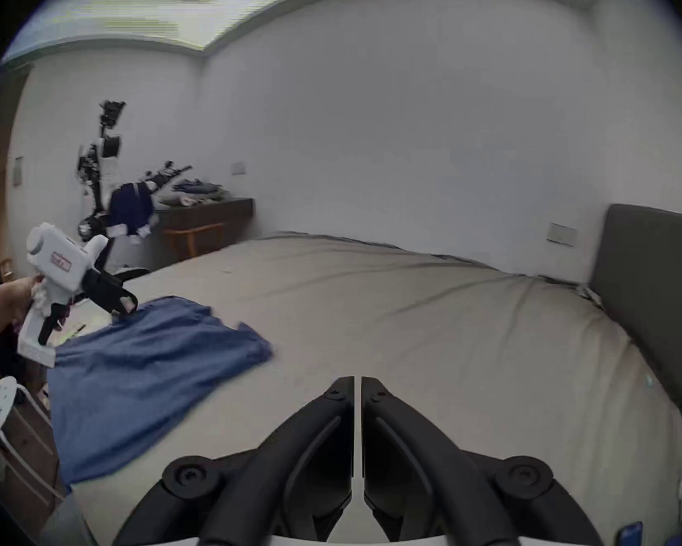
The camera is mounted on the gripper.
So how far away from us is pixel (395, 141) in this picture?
1.11m

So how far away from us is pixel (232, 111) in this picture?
1.53m

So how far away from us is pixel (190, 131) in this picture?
1.83m

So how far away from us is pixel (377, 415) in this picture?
0.07m

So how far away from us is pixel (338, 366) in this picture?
0.42m

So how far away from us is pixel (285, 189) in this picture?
1.52m

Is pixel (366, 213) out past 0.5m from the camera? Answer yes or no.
yes

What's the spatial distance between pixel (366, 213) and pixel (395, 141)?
0.44m

